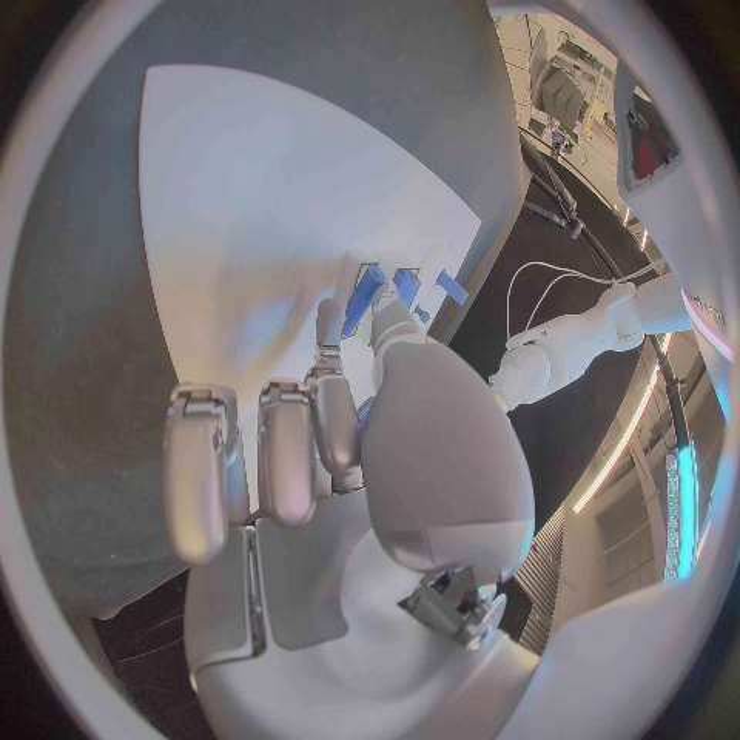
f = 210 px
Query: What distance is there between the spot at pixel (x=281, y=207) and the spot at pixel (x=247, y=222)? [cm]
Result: 1.7 centimetres.
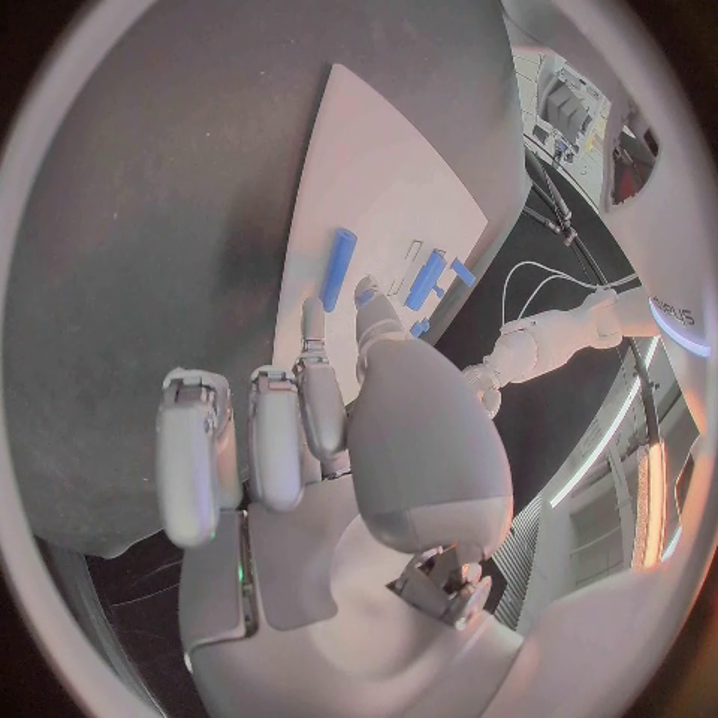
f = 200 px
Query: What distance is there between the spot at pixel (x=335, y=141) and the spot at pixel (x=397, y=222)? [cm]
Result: 8.7 centimetres.
